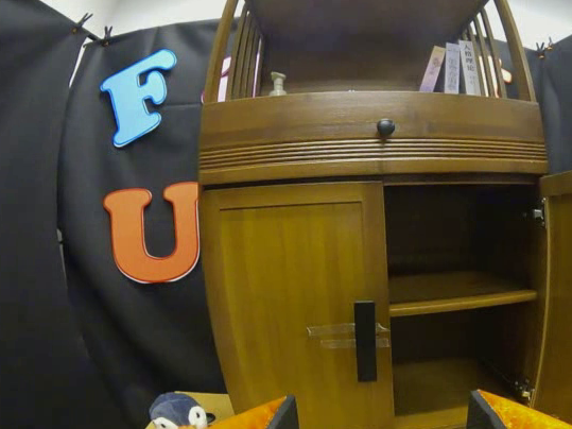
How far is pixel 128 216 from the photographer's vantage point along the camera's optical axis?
901 mm

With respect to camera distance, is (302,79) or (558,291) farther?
(302,79)

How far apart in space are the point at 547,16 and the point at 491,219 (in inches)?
53.49

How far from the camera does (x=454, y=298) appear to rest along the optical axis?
462mm

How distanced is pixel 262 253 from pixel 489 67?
0.636 m

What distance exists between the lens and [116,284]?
0.885 m

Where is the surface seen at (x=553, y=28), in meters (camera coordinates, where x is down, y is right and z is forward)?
(-1.040, 1.075, 0.961)

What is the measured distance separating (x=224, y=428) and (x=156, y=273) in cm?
86.4

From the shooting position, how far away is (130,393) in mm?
867

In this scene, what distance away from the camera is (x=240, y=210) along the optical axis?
0.478 meters

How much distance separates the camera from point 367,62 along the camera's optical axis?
2.712ft

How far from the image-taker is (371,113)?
1.520 feet

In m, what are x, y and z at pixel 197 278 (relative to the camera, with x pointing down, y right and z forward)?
(0.190, -0.250, 0.904)

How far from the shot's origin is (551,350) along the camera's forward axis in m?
0.366

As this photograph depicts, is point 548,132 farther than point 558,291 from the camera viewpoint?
Yes

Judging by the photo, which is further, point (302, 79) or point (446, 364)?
point (302, 79)

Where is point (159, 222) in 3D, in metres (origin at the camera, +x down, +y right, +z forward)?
(0.016, -0.358, 0.911)

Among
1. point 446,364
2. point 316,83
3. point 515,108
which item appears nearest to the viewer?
point 515,108

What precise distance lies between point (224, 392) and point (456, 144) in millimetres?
954

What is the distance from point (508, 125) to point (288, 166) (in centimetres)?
34.3

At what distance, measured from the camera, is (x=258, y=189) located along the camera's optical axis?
1.560ft

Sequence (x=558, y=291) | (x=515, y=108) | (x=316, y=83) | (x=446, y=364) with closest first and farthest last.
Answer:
1. (x=558, y=291)
2. (x=515, y=108)
3. (x=446, y=364)
4. (x=316, y=83)

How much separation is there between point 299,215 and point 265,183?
7.0cm
